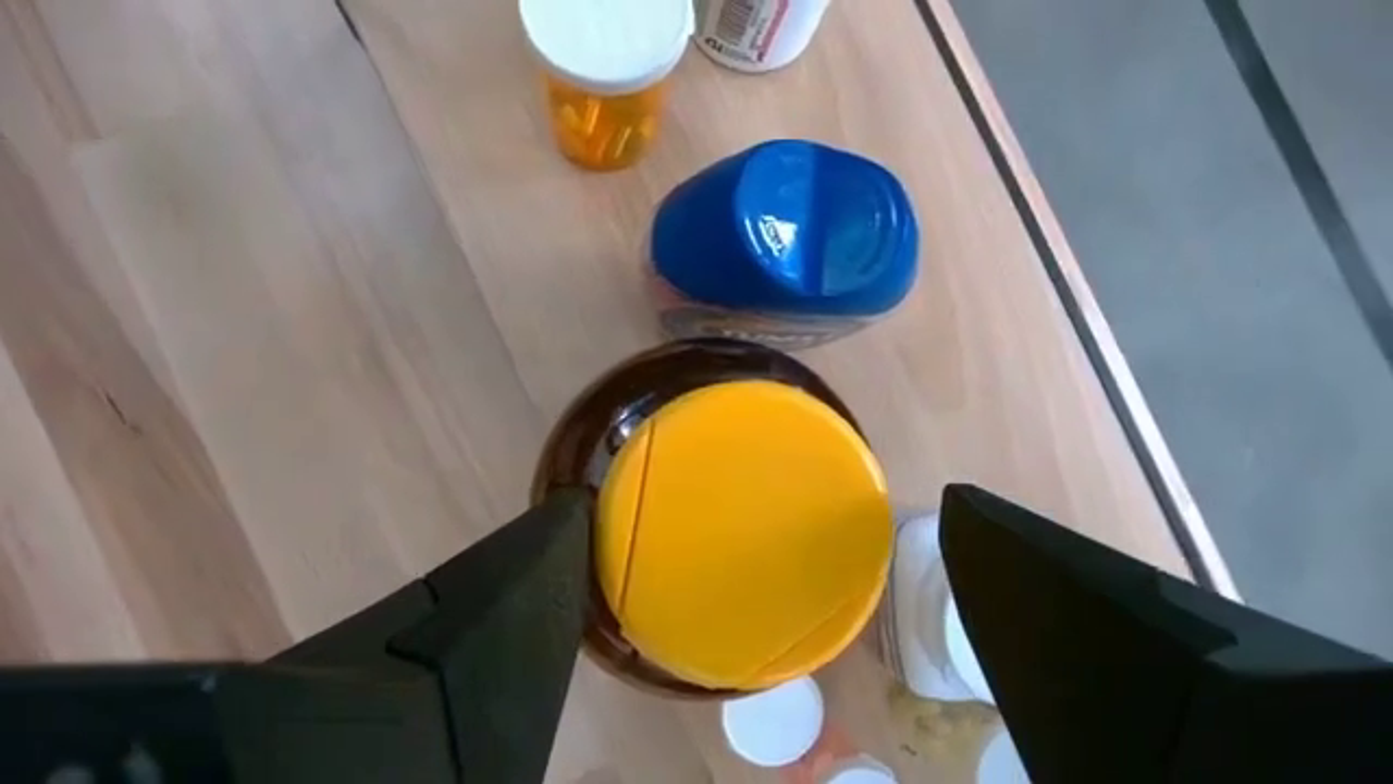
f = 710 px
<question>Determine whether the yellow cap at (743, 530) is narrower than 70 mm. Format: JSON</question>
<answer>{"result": true}</answer>
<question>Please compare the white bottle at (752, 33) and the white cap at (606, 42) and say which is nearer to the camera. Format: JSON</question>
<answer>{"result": "white cap"}</answer>
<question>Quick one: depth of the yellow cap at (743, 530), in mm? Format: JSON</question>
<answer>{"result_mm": 97}</answer>
